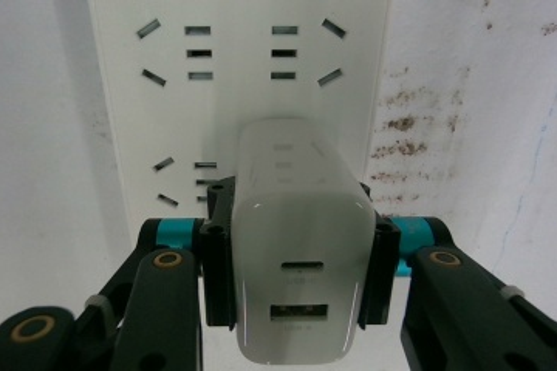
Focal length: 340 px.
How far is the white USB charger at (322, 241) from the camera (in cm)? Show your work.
Actual size ≈ 2.8 cm
Endpoints: (232, 241), (373, 241)
Apparent size = 373 - 232 = 141 px
Depth = focal length * actual size / apparent size = 340 * 2.8 / 141 = 6.8 cm
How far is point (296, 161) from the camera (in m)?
0.071
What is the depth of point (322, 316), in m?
0.075
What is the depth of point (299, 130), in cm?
9.5
